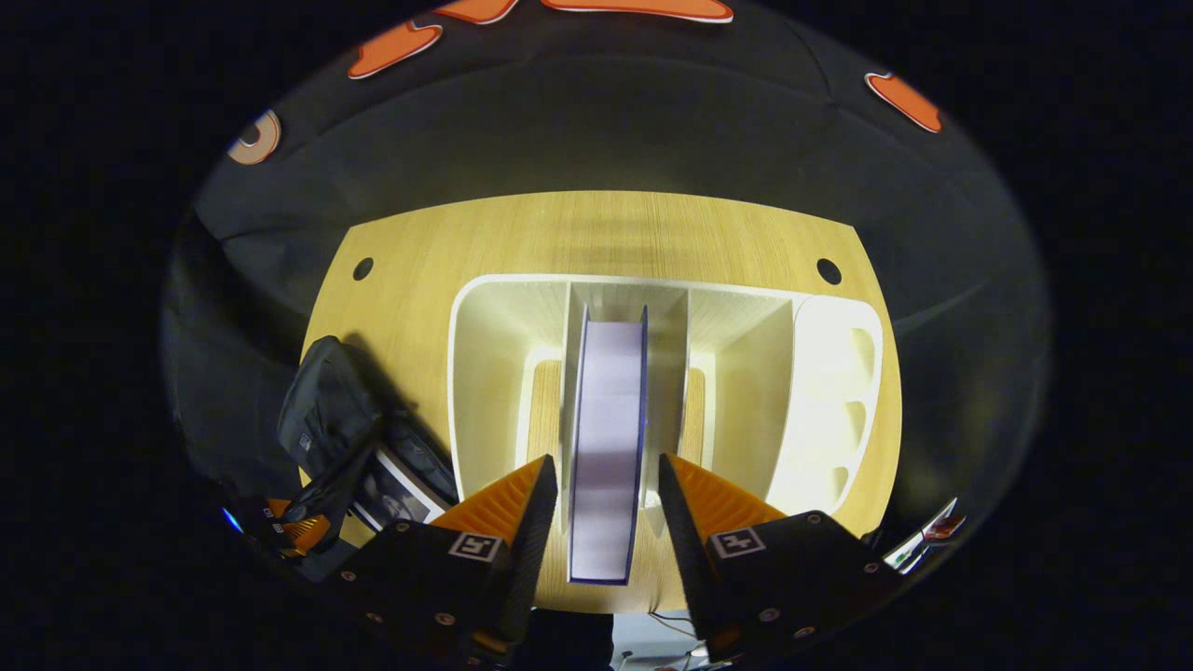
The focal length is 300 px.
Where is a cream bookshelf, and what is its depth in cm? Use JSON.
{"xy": [485, 373], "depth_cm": 25.8}
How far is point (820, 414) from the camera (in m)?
0.19
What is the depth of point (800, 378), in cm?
18.4
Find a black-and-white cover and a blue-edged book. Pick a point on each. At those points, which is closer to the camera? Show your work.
Black-and-white cover: pixel (399, 499), depth ≈ 27.8 cm
Blue-edged book: pixel (606, 420), depth ≈ 12.7 cm
Compare the depths: 12.7 < 27.8
Answer: blue-edged book
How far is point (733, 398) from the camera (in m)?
0.29
